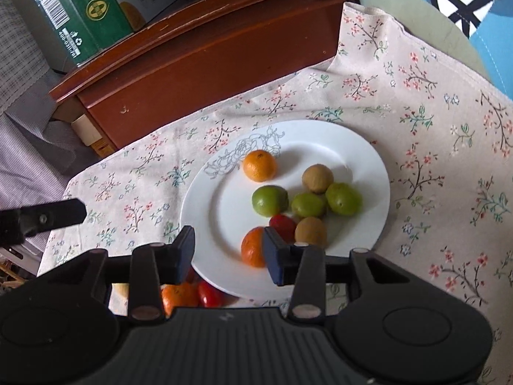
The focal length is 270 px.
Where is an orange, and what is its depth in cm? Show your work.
Location: (261, 167)
Edges: (243, 170), (275, 161)
Size in the image = sqrt((275 - 243)^2 + (170 - 161)^2) = 33 px
True size ≈ 3.3 cm
Distance = focal length * true size / size in the image = 270 * 3.3 / 33 = 27.0 cm
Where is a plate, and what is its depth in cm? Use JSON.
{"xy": [218, 200], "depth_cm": 28.2}
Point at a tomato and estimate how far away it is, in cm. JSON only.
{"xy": [210, 296], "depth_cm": 20.0}
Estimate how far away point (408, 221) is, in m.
0.181
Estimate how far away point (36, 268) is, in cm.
73.1
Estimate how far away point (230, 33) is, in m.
0.327
